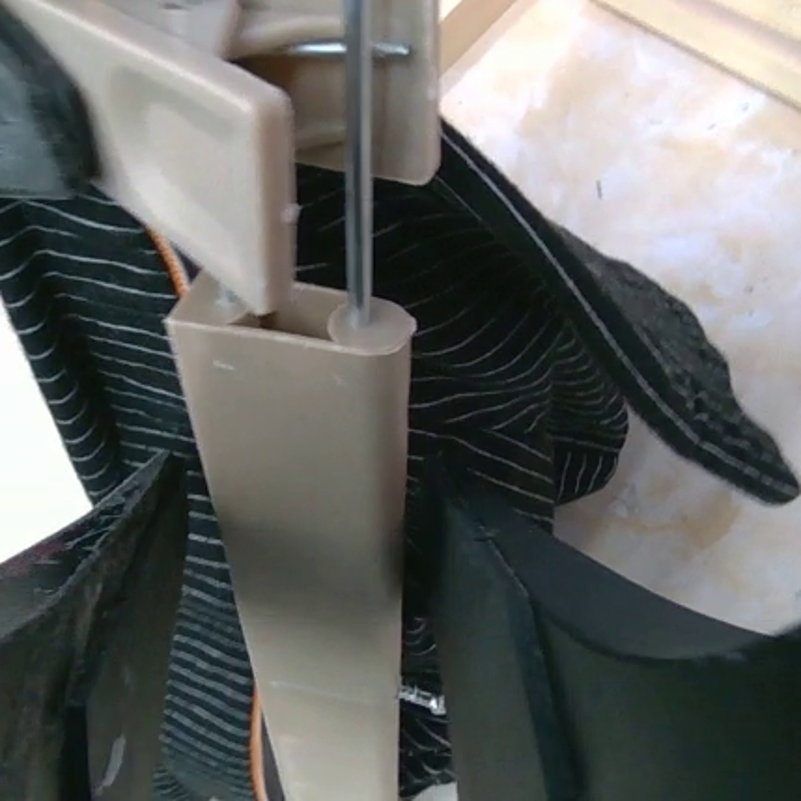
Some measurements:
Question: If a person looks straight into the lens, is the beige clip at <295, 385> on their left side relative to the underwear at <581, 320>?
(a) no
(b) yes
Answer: (a) no

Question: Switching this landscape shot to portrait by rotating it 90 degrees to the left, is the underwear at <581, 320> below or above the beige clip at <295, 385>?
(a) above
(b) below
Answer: (a) above

